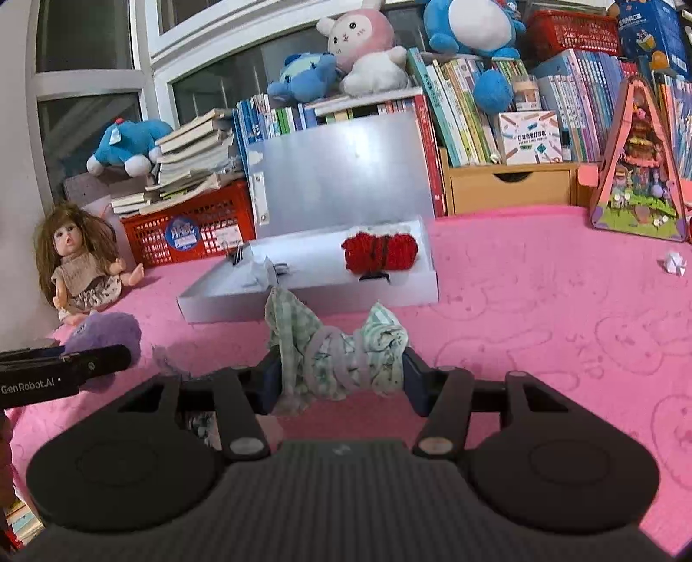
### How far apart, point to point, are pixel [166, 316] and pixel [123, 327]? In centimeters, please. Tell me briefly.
Just about 21.5 cm.

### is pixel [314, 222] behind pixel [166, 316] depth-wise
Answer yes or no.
yes

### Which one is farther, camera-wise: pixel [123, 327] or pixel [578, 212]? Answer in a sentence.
Pixel [578, 212] is the farther one.

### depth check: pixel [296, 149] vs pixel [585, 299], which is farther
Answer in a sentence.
That's pixel [296, 149].

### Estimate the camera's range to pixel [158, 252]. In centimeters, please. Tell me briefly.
Estimated at 68.4 cm.

